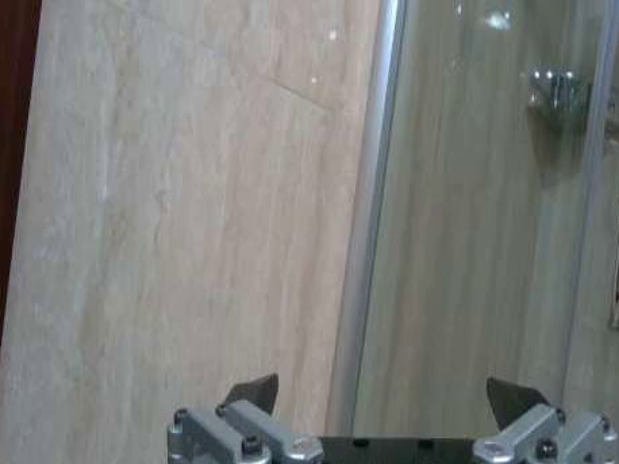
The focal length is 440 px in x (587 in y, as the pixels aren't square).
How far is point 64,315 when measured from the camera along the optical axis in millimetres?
525

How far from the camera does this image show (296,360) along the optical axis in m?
0.733

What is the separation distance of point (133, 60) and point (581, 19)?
0.581 m

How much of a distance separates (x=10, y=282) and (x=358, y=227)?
1.616 ft

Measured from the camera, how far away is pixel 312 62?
71.4 cm

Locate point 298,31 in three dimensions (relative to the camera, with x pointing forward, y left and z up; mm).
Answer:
(691, 14, 232)

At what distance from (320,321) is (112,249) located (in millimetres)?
344

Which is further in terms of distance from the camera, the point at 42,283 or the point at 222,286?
the point at 222,286

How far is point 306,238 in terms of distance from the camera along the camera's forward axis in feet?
2.396

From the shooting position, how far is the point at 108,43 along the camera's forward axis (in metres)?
0.535

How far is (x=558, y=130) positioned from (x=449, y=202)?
0.177 meters

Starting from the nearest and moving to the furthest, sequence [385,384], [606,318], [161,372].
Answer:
[606,318] < [161,372] < [385,384]

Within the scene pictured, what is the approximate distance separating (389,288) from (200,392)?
323 mm

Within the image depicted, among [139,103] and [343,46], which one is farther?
[343,46]

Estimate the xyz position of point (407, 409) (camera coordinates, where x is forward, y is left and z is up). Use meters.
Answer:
(0.687, -0.159, -0.213)

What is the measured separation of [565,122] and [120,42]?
1.858ft

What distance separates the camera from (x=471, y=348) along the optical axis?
24.44 inches

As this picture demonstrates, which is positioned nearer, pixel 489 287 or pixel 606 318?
pixel 606 318

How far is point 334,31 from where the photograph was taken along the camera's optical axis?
738 millimetres

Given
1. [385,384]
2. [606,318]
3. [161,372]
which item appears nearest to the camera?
[606,318]

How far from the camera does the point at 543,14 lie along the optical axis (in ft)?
1.972

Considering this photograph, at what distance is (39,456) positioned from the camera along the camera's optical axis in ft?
1.703

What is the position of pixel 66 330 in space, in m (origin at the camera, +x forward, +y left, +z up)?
(0.528, 0.270, -0.084)
